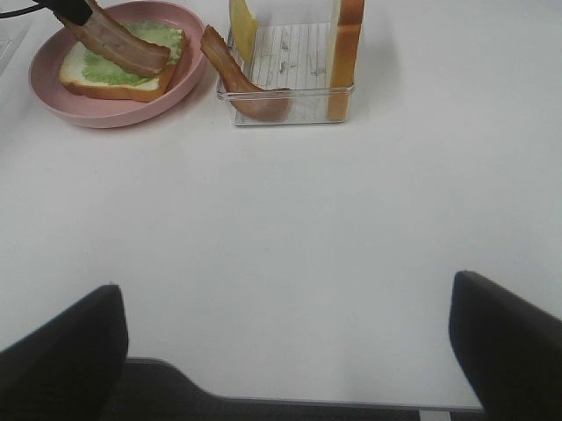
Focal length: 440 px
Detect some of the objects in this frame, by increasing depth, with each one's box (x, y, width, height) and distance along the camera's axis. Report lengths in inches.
1. bread slice: [327, 0, 37, 121], 13.9 in
2. pink plate: [29, 1, 177, 127], 19.2 in
3. bread slice: [59, 29, 130, 73], 19.3 in
4. yellow cheese slice: [229, 0, 29, 63], 20.0 in
5. clear plastic basket: [217, 0, 138, 126], 20.8 in
6. clear plastic basket: [0, 0, 32, 75], 24.4 in

